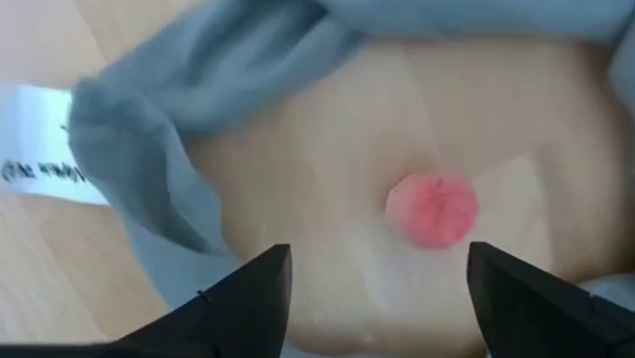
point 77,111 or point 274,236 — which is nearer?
point 77,111

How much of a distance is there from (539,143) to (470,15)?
0.06 m

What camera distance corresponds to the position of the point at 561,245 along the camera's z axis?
164mm

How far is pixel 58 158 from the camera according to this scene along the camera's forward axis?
5.40 inches

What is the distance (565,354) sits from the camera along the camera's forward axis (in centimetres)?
6.4

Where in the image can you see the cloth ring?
[149, 175]

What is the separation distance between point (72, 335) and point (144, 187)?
0.242ft

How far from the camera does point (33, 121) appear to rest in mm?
136

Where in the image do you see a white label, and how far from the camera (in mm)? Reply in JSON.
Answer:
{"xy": [42, 163], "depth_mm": 139}

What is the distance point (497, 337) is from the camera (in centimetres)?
8.6

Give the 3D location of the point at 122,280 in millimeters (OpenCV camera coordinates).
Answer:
(-71, 37, 152)

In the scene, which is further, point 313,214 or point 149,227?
point 313,214

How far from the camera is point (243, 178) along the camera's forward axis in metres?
0.15

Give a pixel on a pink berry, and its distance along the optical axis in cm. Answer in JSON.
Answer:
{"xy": [432, 209], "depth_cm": 13.8}

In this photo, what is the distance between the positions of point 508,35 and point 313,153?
0.08m

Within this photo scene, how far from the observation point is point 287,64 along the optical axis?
4.76 inches

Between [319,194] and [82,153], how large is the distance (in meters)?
0.08

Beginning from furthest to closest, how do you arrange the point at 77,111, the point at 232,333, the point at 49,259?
the point at 49,259, the point at 77,111, the point at 232,333

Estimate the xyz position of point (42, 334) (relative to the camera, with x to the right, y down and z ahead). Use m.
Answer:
(-0.102, 0.058, 0.153)

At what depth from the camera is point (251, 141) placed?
0.479 ft
